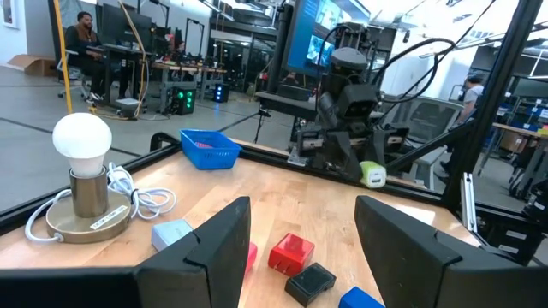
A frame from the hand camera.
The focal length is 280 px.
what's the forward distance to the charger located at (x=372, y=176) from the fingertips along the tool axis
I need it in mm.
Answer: approx. 250 millimetres
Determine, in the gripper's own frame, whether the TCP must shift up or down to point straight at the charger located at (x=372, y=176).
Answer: down
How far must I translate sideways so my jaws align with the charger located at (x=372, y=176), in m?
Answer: right by 0.121 metres
